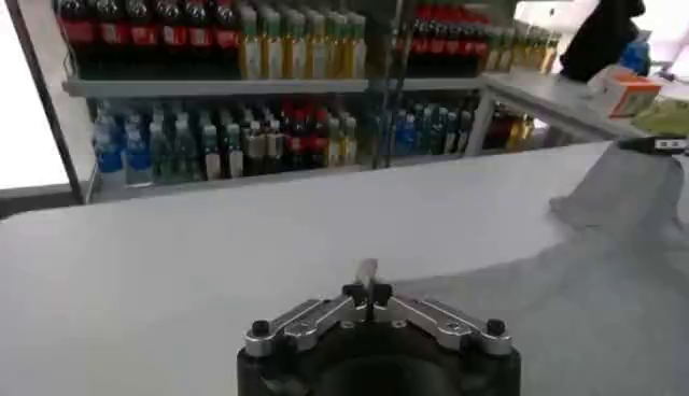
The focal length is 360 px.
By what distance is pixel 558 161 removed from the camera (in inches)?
24.73

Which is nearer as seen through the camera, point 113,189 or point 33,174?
point 113,189

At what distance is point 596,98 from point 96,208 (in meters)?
1.191

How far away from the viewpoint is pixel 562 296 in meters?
0.338

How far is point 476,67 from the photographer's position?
1472 mm

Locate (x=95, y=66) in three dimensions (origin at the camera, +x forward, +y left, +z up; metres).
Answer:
(0.946, 0.673, 0.367)

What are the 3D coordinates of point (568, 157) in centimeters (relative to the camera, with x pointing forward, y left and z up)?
(65.0, -41.1, 8.3)

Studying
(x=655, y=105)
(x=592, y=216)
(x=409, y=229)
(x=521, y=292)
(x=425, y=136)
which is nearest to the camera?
(x=521, y=292)

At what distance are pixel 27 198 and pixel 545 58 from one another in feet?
7.802

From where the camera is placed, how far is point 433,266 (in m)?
0.357

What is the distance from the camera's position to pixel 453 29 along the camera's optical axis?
1332 millimetres

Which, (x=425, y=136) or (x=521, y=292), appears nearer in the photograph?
(x=521, y=292)

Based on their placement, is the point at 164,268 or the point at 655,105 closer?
the point at 164,268

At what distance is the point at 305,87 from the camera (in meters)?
1.164

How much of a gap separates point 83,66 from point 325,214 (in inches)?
36.75

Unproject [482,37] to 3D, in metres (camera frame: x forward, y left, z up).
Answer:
(1.404, -0.546, 0.658)

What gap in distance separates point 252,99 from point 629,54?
1243mm

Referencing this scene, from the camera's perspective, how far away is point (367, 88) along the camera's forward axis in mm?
1277

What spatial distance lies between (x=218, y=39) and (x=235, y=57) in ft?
0.257

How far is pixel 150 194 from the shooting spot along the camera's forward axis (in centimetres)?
108.9

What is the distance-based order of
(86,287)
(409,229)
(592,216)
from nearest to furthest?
(86,287)
(409,229)
(592,216)

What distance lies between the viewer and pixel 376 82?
1.238 metres

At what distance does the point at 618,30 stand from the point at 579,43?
0.438 feet
